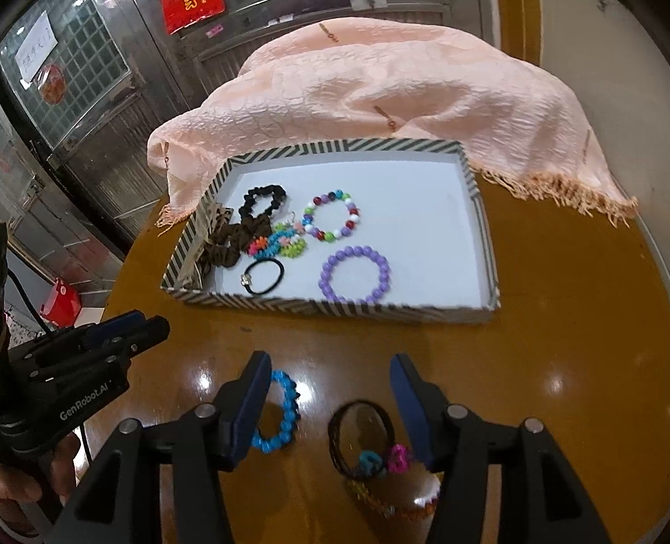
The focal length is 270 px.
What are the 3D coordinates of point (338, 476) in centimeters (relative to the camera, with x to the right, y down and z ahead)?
(0.4, 15.4, 16.3)

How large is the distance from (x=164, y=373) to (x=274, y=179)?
0.948 ft

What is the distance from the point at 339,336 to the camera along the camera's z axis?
230 mm

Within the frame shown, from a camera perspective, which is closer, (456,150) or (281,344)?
(281,344)

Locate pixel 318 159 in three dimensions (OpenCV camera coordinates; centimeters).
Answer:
(-2.2, -15.6, 35.6)

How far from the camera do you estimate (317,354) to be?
0.735 ft

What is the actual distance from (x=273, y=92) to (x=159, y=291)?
322mm

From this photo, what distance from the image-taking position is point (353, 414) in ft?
0.624

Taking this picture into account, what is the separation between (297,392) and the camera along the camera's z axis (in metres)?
0.208

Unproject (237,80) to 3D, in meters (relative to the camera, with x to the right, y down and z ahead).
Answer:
(-0.186, -0.380, 0.415)

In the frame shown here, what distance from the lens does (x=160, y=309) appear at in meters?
0.292

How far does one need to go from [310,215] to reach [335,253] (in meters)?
0.061

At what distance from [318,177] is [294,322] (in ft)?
0.657

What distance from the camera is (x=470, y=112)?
265mm

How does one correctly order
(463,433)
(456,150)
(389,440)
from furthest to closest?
(456,150) → (389,440) → (463,433)

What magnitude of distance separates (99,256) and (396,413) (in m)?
1.687

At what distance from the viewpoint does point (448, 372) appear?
7.55 inches

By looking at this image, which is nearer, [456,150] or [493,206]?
[493,206]

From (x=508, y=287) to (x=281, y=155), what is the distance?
1.075 feet

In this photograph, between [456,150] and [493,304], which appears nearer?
[493,304]

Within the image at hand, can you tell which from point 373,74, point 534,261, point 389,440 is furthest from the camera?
point 373,74

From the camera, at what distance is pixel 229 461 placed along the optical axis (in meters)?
0.058

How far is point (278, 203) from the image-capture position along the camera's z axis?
0.311 m
